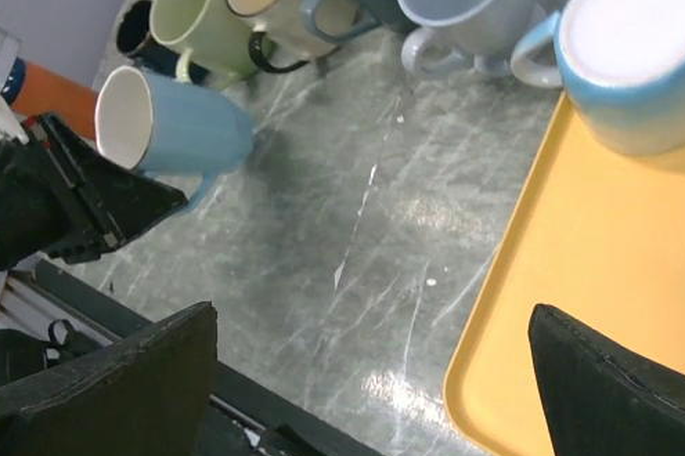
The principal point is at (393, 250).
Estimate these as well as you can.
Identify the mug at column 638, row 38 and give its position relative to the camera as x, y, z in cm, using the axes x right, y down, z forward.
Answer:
(12.4, -10.7, 27.2)
